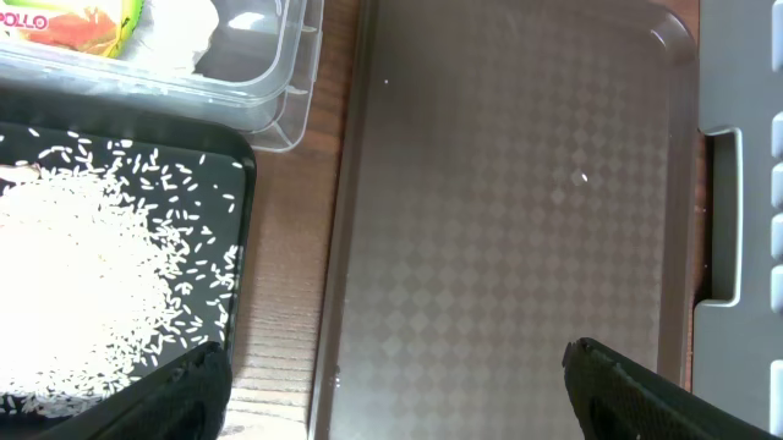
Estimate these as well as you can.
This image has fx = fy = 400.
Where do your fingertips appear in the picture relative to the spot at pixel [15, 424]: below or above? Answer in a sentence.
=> In the picture, the fingertips are above the spot at pixel [15, 424].
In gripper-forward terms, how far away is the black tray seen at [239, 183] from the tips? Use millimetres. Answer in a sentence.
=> It's 174 millimetres.
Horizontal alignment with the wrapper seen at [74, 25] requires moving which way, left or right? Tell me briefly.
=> Left, that's it.
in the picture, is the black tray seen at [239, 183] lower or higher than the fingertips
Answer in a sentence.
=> The black tray seen at [239, 183] is higher in the picture.
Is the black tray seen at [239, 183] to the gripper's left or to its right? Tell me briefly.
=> My answer: left.
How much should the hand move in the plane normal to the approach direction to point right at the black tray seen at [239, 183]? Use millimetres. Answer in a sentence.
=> It's 102 millimetres to the left and 21 millimetres down in the gripper's frame.
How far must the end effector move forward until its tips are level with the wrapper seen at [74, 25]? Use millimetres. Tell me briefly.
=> About 172 millimetres.
